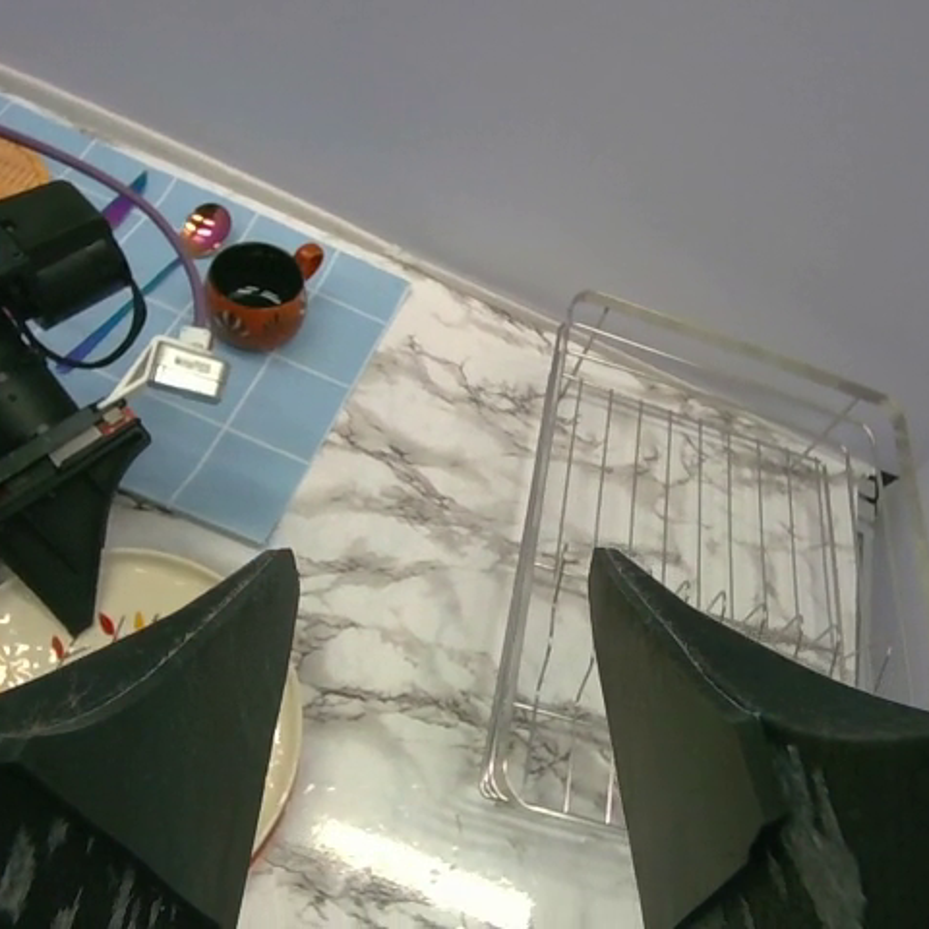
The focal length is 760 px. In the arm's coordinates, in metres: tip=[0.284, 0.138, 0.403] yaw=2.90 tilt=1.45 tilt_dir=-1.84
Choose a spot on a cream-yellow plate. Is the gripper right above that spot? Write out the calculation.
Cream-yellow plate: pixel (4, 643)
Spot straight below the gripper: (295, 836)
Gap right in the image ≈ -0.186 m
Gap up in the image ≈ 0.096 m
Image right, in the arm's axes = (cos(yaw), sin(yaw)) = (cos(2.90), sin(2.90)) = (-0.971, 0.239)
Image up, in the arm's axes = (-sin(yaw), cos(yaw)) = (-0.239, -0.971)
Move = gap right × image right + gap up × image up = -0.186 × (-0.971, 0.239) + 0.096 × (-0.239, -0.971) = (0.158, -0.138) m
New position = tip + move = (0.284, 0.138) + (0.158, -0.138) = (0.442, 0.000) m
Length of the move = √(0.158² + (-0.138)²) = 0.210 m
Lined up (within 0.02 m)? 0.210 ≥ 0.02, so no
